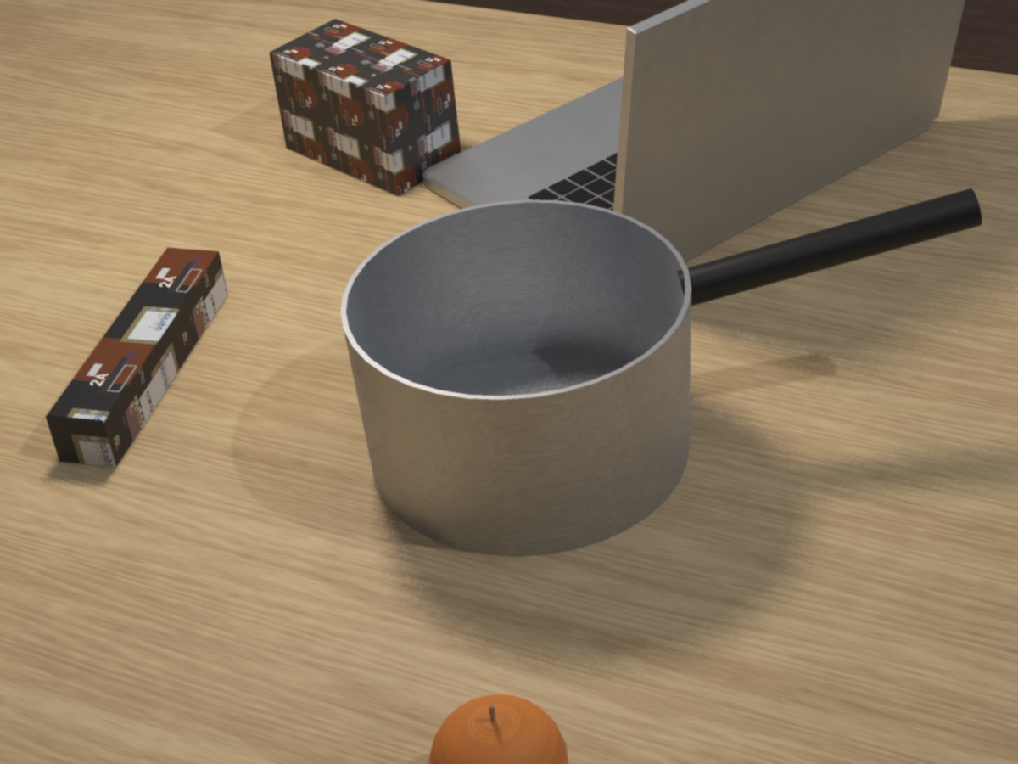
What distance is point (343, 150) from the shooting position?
1323 mm

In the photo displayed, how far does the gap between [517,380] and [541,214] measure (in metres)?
0.110

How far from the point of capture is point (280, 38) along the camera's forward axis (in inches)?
60.62

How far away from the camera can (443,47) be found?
1500mm

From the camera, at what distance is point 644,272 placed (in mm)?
1046

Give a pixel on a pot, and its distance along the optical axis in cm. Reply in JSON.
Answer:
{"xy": [548, 332], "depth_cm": 111.5}

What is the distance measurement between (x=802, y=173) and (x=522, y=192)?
0.204 metres

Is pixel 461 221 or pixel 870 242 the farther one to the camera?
pixel 461 221

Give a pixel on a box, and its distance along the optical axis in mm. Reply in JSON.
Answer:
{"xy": [137, 358], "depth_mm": 1097}

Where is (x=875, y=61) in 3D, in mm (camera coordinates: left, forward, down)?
(-257, 1213, -225)

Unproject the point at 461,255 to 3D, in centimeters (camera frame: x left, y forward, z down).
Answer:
(3.0, 107.5, -7.8)

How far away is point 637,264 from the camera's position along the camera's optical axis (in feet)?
3.437

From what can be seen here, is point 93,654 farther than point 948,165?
No

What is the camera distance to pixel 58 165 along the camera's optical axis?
1386 millimetres

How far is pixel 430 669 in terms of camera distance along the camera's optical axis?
35.94 inches

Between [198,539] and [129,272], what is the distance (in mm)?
308

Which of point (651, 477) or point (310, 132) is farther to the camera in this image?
point (310, 132)

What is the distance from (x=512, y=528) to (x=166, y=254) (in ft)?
1.226

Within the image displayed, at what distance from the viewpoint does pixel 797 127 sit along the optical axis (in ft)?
3.925
